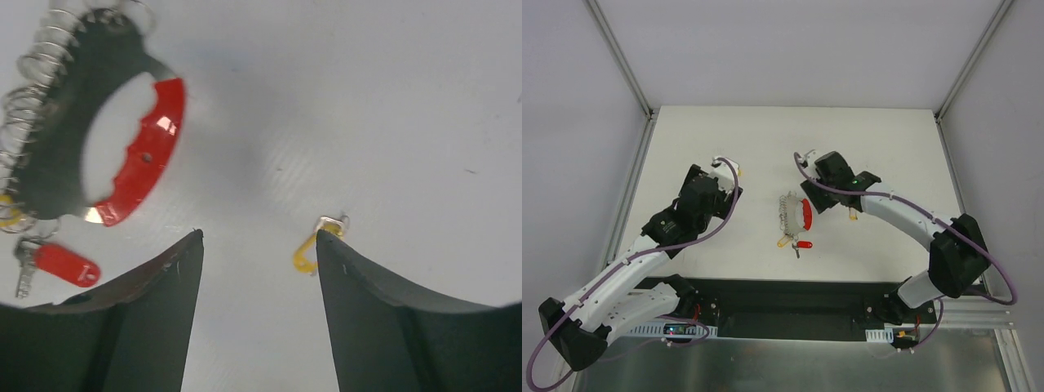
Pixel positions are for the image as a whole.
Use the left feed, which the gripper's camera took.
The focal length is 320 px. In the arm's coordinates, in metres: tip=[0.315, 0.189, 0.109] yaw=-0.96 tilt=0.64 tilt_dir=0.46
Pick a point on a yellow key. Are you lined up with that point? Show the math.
Yellow key: at (309, 249)
Spot straight below the gripper: (245, 191)
Gap right in the image ≈ 0.052 m
Gap up in the image ≈ -0.051 m
Image right, in the arm's axes = (cos(yaw), sin(yaw)) = (cos(-0.96), sin(-0.96)) = (0.574, -0.819)
Image up, in the arm's axes = (-sin(yaw), cos(yaw)) = (0.819, 0.574)
Move = gap right · image right + gap up · image up = 0.052 · (0.574, -0.819) + (-0.051) · (0.819, 0.574) = (-0.012, -0.072) m
Goal = tip + move = (0.315, 0.189) + (-0.012, -0.072) = (0.303, 0.117) m
Distance to move = √((-0.012)² + (-0.072)²) = 0.073 m
Lined up (within 0.02 m)? 0.073 ≥ 0.02, so no
